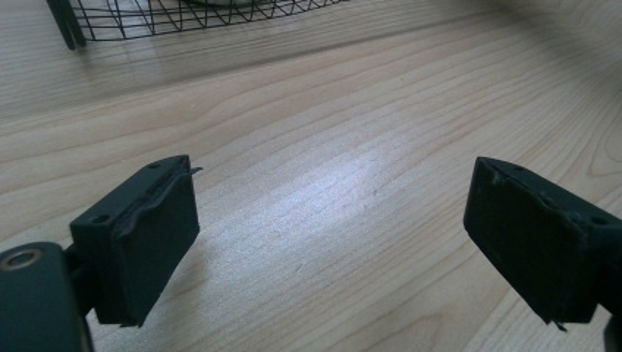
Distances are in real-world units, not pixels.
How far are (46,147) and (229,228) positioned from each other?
0.08 m

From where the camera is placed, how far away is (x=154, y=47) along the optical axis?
0.530 feet

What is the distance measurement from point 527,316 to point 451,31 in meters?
0.20

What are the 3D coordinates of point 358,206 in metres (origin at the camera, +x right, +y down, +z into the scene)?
(0.021, 0.013, 0.139)

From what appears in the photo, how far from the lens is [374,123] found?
0.17 m

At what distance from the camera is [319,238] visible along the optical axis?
127 millimetres

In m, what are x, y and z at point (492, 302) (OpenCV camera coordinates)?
(0.074, 0.051, 0.128)

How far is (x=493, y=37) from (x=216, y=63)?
0.21m

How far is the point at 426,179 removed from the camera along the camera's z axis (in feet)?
0.51

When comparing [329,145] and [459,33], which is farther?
[459,33]

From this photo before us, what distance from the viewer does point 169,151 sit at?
0.13 metres

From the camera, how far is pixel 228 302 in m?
0.11

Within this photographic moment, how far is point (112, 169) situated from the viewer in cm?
12.4

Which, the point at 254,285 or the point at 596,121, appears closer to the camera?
the point at 254,285

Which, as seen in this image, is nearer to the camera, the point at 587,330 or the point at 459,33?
the point at 587,330

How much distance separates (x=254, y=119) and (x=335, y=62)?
67mm

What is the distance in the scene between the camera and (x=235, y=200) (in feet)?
0.42
